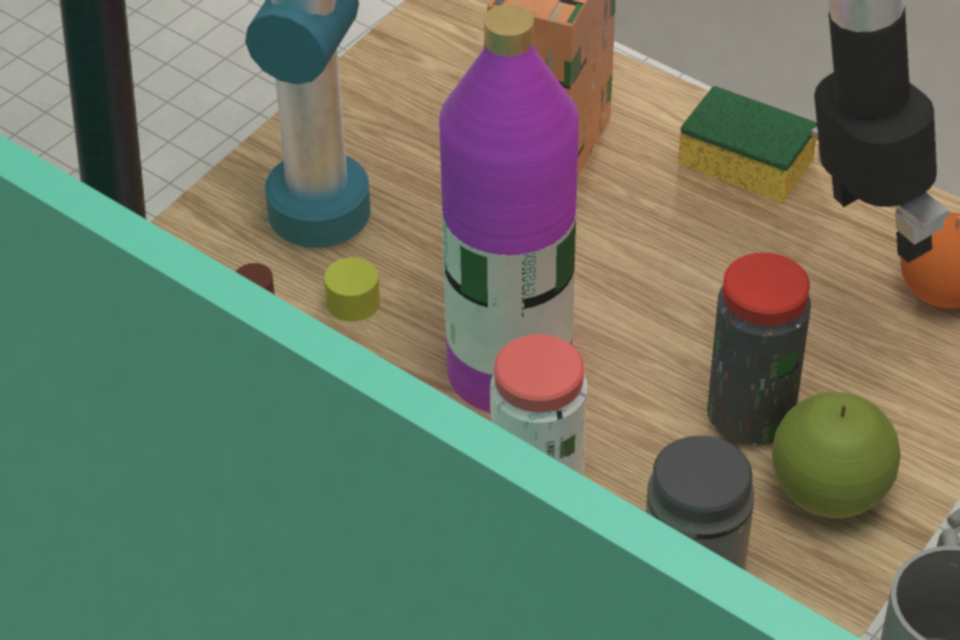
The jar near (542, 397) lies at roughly 1.4 m from the camera.
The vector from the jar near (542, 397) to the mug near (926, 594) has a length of 0.3 m.
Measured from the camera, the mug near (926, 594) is 1.3 m away.
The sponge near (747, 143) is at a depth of 1.6 m.
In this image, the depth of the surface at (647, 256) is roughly 1.6 m.
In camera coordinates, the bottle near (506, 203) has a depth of 1.4 m.
